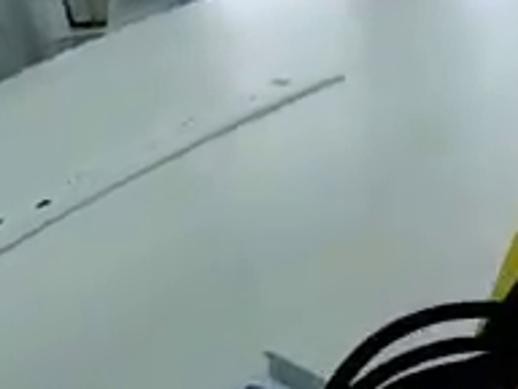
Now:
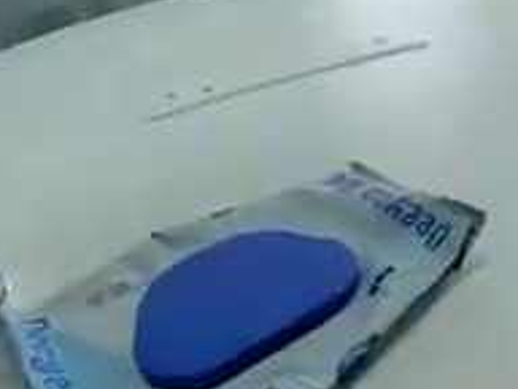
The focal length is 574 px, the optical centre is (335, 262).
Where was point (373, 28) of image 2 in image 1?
[254, 70]
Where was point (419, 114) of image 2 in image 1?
[363, 202]
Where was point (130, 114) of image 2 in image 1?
out of view
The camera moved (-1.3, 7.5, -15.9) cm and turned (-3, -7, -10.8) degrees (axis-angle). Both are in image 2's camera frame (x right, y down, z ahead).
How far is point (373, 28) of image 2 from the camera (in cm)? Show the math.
Match in image 1: (254, 70)
Lens distortion: too large to triangulate
Estimated depth ≈ 61.8 cm
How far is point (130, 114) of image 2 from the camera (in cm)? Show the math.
Match in image 1: out of view, so can't triangulate
Estimated depth ≈ 47.3 cm
